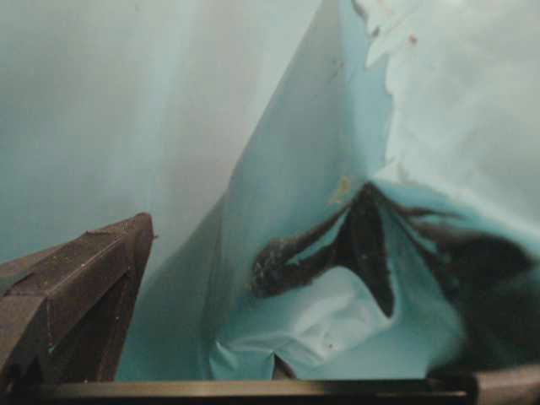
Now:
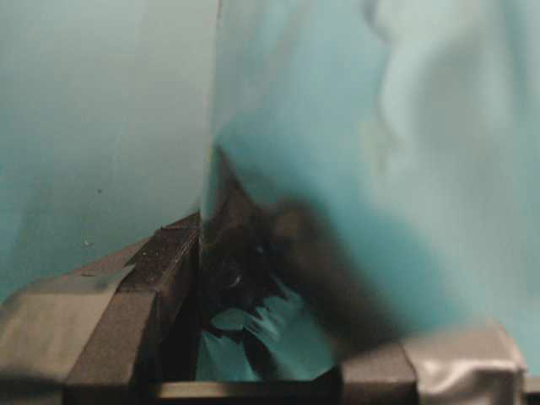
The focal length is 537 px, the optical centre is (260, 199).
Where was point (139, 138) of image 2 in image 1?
[194, 208]
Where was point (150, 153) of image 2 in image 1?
[203, 223]
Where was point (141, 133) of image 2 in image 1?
[196, 204]
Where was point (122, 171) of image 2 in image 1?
[176, 236]
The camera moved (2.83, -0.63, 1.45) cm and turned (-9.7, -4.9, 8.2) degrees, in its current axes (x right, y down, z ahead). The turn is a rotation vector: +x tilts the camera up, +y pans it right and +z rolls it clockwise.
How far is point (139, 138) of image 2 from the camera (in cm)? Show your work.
Same point in image 1: (194, 208)
Lens distortion: small
Without the rotation = (194, 208) rotated by (9.7, 4.9, -8.2) degrees = (235, 123)
Parallax in x = 235 − 139 = 96 px
Pixels from centre = 235 − 260 = -25 px
Depth = (focal length × move right − pixels from centre × move ahead) ÷ parallax = (537 × 2.83 − (-25) × 1.45) ÷ 96 = (1519.71 − (-36.25)) ÷ 96 = 1555.96 ÷ 96 = 16.2 cm
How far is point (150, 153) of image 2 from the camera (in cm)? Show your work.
Same point in image 1: (203, 223)
Lens distortion: small
Without the rotation = (203, 223) rotated by (9.7, 4.9, -8.2) degrees = (246, 137)
Parallax in x = 246 − 150 = 96 px
Pixels from centre = 246 − 260 = -14 px
Depth = (focal length × move right − pixels from centre × move ahead) ÷ parallax = (537 × 2.83 − (-14) × 1.45) ÷ 96 = (1519.71 − (-20.3)) ÷ 96 = 1540.01 ÷ 96 = 16.0 cm
